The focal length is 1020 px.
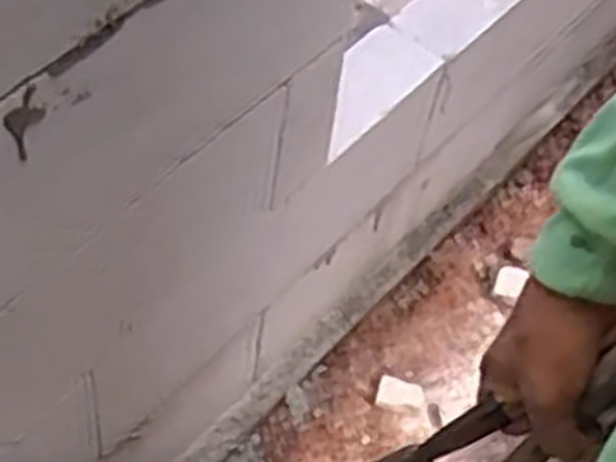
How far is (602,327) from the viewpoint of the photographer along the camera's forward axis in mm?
565

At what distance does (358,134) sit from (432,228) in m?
0.488

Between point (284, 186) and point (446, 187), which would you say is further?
point (446, 187)

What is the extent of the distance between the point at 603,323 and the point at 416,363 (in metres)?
0.997

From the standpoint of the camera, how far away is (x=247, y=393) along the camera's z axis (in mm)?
1420

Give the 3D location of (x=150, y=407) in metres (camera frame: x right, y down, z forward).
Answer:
(-0.178, 0.201, 1.140)

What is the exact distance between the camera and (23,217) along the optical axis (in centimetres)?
71.6

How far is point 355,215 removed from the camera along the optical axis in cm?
134.5

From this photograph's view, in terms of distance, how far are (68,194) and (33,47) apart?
0.159 meters

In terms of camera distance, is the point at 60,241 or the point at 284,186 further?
the point at 284,186

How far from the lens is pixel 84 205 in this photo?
2.540 ft

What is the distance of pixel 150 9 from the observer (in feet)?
2.269

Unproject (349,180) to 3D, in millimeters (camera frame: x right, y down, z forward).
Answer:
(48, -60, 1238)

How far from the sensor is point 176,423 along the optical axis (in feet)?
4.038

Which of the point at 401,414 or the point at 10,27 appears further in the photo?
the point at 401,414

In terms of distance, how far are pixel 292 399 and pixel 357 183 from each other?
0.373 meters

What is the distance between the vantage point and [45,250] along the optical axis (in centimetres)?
76.8

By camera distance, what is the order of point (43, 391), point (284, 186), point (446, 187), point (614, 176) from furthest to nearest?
point (446, 187), point (284, 186), point (43, 391), point (614, 176)

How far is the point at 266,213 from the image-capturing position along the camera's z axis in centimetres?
109.8

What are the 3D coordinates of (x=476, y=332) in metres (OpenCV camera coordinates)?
(0.256, 0.157, 1.599)

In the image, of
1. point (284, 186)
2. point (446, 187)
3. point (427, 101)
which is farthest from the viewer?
point (446, 187)

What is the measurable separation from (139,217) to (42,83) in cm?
24.3

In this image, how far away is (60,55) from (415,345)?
102.4 cm
